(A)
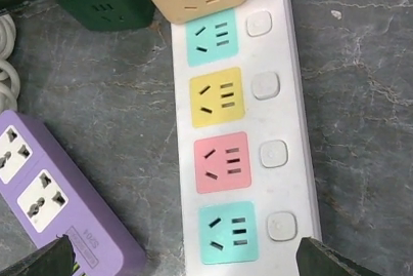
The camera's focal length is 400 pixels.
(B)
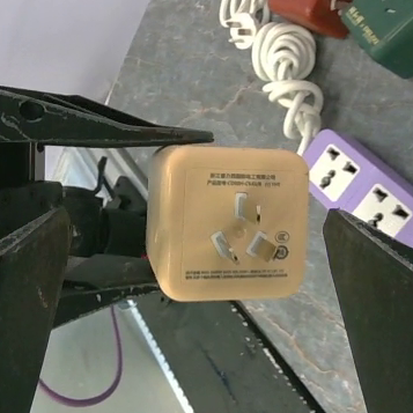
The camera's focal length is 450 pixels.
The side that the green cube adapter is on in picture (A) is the left.
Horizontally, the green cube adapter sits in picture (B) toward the right.
